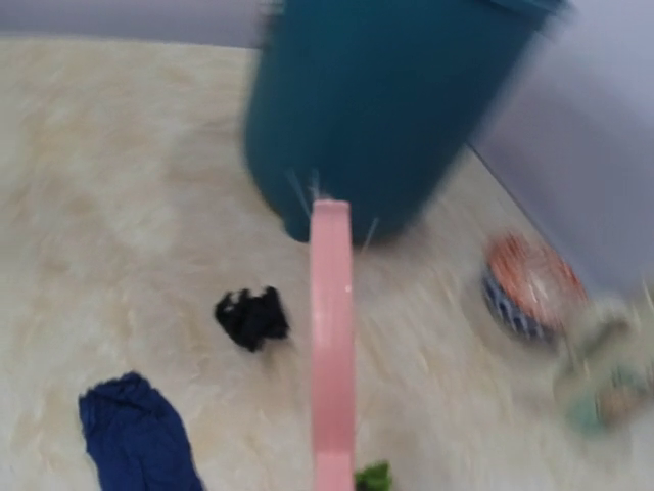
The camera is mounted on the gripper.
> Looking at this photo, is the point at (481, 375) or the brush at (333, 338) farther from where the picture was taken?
point at (481, 375)
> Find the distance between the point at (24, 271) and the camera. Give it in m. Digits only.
0.358
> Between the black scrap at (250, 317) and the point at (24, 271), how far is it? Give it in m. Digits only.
0.176
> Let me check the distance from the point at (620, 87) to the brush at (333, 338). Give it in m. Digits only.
0.611
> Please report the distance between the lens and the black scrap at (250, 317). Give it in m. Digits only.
0.364
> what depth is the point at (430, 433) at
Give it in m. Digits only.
0.388
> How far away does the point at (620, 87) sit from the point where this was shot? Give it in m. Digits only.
0.560
